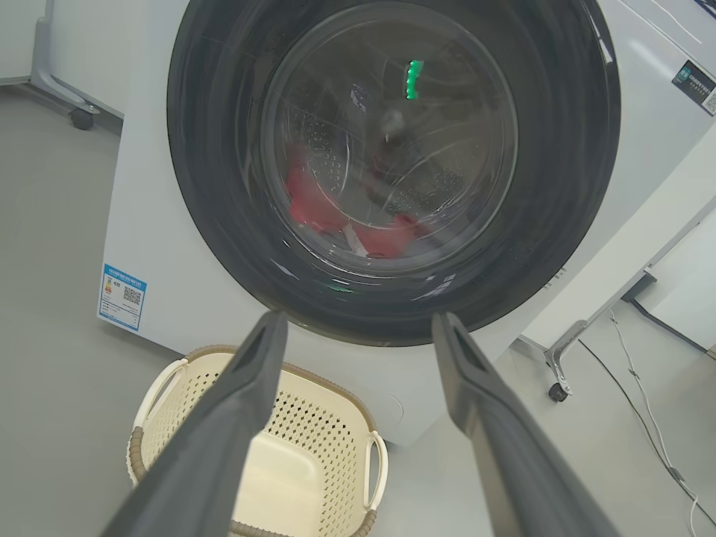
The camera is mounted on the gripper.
Query: Point [36, 260] or point [439, 135]: which one is farther away from the camera?
Result: Point [36, 260] sits farther back.
Query: Could you check which is nearer to the camera, point [353, 117] or point [594, 103]?
Result: That's point [594, 103].
Query: How far is point [284, 174] away from point [192, 368], in millimeters?
Result: It comes to 287 millimetres.
Query: Which of point [576, 287] and point [284, 174] is at the greater distance from the camera?
Result: The more distant is point [576, 287].
Query: From this vantage point, how far off is point [192, 368], in millimeters?
Result: Somewhere near 486 millimetres.
